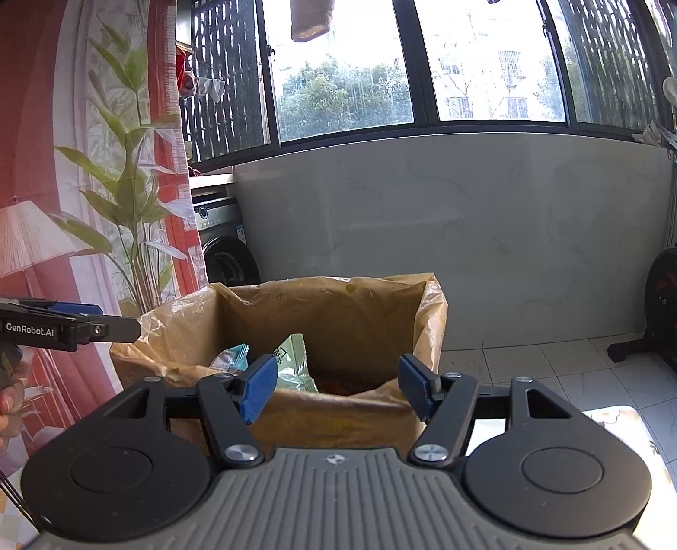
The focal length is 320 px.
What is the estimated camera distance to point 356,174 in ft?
4.294

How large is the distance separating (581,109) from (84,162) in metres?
1.867

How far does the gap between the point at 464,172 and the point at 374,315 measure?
106.8 centimetres

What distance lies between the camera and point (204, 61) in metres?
1.484

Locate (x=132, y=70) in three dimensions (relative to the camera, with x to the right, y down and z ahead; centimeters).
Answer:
(-49.4, -49.7, 54.1)

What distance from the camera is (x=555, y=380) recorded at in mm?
1057

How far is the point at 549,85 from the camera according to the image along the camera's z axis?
1088 mm

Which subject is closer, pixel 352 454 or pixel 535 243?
pixel 352 454

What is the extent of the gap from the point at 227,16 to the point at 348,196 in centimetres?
137.2

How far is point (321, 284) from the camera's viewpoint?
1.228 ft

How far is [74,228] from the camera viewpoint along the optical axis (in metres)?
0.471

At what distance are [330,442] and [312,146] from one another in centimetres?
142.3

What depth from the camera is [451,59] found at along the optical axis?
117.7cm

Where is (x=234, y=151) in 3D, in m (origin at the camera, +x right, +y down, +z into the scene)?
(-0.546, -0.656, 1.564)

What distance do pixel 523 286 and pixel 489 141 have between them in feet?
2.111

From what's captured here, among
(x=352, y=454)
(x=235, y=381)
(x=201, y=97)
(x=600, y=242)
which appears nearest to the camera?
(x=352, y=454)

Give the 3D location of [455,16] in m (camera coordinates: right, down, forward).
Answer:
(0.552, -1.225, 1.087)

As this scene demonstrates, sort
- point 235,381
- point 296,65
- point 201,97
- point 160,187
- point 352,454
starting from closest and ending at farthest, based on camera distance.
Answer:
point 352,454 → point 235,381 → point 160,187 → point 296,65 → point 201,97

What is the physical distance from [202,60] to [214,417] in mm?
2081

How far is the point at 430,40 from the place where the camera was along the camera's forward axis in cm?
116.5

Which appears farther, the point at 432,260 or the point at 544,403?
the point at 432,260

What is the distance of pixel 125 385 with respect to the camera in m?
0.248

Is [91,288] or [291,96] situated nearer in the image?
[91,288]
